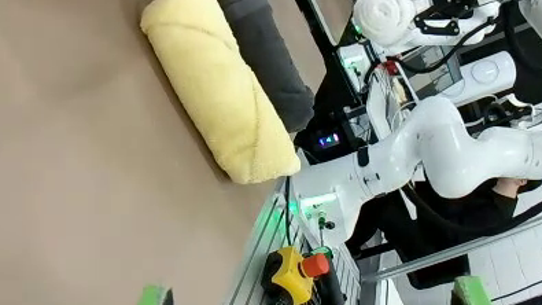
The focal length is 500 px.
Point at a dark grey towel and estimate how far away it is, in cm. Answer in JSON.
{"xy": [244, 4], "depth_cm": 60.8}
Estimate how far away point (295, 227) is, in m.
1.008
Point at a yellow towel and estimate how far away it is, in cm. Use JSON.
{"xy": [220, 92], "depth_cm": 47.4}
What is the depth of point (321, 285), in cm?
96.9
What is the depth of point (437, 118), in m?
0.989
